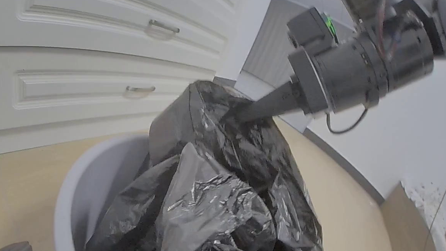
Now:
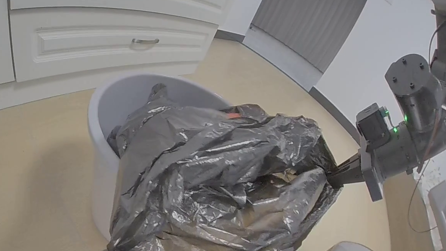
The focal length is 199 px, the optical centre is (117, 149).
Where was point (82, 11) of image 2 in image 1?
[71, 54]
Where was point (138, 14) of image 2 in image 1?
[133, 59]
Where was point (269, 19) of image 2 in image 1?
[257, 63]
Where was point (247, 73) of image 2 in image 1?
hidden
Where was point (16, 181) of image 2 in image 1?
out of view
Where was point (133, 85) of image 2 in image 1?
[126, 152]
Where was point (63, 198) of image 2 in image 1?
out of view
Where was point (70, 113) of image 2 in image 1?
[53, 168]
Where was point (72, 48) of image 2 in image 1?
[59, 94]
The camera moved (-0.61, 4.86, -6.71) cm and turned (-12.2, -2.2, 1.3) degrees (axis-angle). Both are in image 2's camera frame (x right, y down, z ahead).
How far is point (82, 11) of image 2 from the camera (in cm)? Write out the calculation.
In image 1: (71, 54)
Lens distortion: too large to triangulate
Estimated depth ~ 41.4 cm
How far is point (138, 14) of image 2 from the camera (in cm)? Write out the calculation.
In image 1: (133, 59)
Lens distortion: too large to triangulate
Estimated depth ~ 49.5 cm
